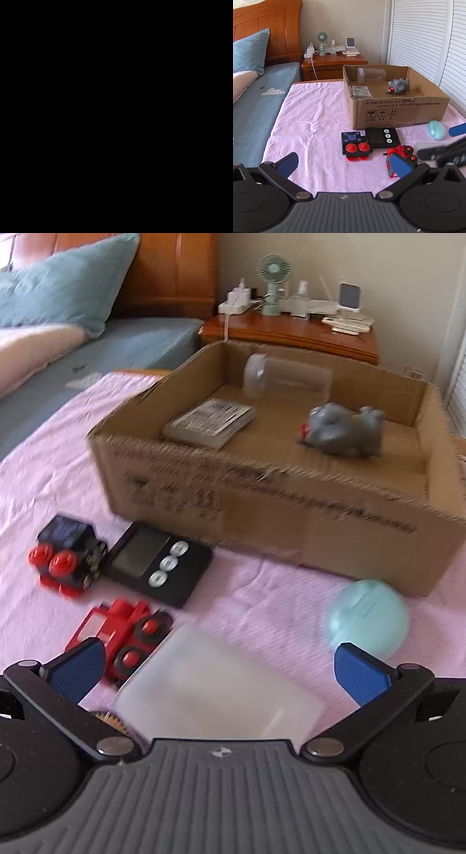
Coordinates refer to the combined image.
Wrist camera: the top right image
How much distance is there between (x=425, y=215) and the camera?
0.135 feet

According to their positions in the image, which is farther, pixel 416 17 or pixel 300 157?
pixel 416 17

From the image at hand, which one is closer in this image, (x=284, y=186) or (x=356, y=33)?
(x=284, y=186)

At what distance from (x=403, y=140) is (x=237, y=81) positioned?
0.800 metres

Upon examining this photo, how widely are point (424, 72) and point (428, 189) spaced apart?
37.80 inches

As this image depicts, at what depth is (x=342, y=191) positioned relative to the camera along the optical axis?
0.638 ft

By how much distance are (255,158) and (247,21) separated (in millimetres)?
1217

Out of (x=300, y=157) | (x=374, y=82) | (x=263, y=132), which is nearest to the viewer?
(x=300, y=157)

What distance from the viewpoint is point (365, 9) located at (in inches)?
41.04

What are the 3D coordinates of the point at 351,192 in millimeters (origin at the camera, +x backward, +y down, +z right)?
(-194, 116, 4)

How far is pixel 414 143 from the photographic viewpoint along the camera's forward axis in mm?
273

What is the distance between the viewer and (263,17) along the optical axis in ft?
2.597

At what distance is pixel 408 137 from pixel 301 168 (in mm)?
226

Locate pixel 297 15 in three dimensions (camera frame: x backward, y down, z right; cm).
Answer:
(-84.9, -81.3, -40.2)

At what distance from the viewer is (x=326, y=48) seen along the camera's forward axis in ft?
3.551

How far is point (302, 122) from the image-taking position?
320 mm

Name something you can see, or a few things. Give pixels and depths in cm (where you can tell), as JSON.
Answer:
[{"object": "blue pillow", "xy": [236, 54], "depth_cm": 68.4}, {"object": "black digital timer", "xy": [381, 137], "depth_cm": 27.8}, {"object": "cardboard box", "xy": [399, 112], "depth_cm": 28.7}, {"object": "flat labelled pack", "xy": [361, 92], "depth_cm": 37.6}, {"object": "clear jar", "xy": [371, 75]}, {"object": "pink cloth", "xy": [312, 125], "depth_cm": 31.1}]

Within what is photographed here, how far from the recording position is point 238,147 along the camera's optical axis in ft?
1.096
